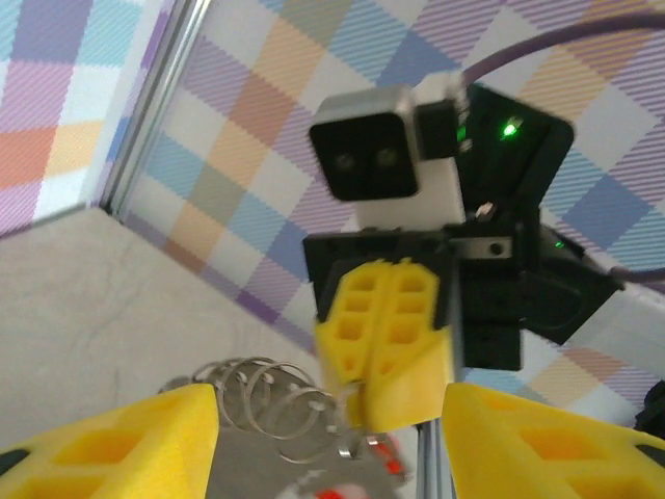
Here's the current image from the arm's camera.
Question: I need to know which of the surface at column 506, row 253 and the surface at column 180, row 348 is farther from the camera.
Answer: The surface at column 180, row 348

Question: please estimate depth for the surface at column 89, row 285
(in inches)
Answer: 22.8 inches

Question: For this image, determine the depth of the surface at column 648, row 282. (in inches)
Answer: 10.6 inches

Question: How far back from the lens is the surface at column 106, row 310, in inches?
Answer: 22.2 inches

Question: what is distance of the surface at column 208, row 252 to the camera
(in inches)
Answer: 30.9 inches

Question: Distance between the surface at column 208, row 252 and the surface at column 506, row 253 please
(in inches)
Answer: 26.6 inches

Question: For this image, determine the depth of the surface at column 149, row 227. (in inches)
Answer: 31.1 inches

